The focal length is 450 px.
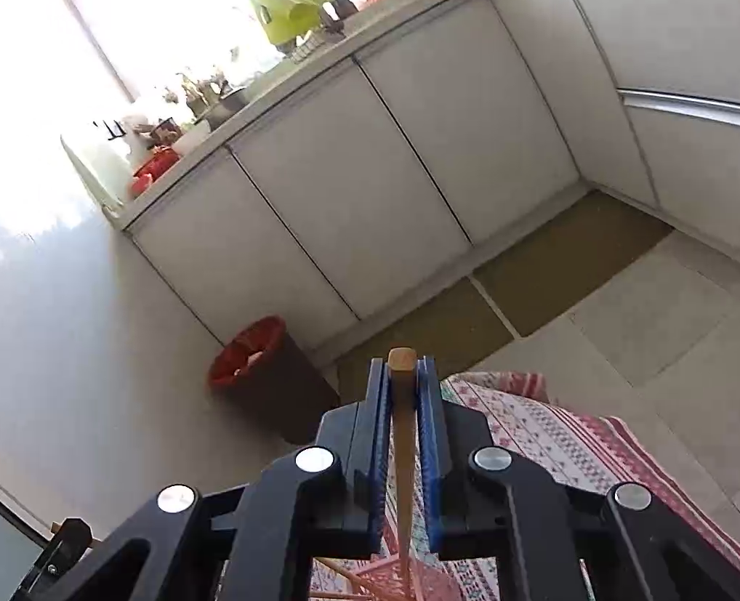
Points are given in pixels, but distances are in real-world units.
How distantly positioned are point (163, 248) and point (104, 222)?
7.64 inches

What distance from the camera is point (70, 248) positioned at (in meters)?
0.891

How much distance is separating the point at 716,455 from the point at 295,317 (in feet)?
3.692

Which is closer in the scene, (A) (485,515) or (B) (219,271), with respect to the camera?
(A) (485,515)

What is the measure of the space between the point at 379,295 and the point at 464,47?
742 millimetres

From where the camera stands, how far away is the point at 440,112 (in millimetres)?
1092

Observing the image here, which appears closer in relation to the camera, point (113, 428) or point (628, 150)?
point (113, 428)

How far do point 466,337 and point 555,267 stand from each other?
30.3 cm

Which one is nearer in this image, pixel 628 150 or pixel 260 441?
pixel 628 150

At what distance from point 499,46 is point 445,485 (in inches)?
47.96

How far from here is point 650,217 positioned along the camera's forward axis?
1.006 m

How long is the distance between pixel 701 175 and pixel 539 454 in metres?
0.606

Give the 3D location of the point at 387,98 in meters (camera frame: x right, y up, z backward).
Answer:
(0.038, 0.514, -1.064)

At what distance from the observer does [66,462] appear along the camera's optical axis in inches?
23.81

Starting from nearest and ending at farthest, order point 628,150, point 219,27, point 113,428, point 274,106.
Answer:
point 113,428, point 628,150, point 274,106, point 219,27

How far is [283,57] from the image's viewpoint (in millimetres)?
1485

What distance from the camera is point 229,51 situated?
147.8cm

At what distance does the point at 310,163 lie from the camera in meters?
1.124

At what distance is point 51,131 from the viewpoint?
3.199 feet

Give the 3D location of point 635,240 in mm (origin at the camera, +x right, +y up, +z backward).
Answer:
(674, 142, -991)

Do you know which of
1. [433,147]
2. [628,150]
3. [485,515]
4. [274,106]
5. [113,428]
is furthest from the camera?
[433,147]

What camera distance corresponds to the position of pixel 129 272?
108.1 cm

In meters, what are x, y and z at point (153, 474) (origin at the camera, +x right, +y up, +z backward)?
(-0.442, -0.357, -0.788)
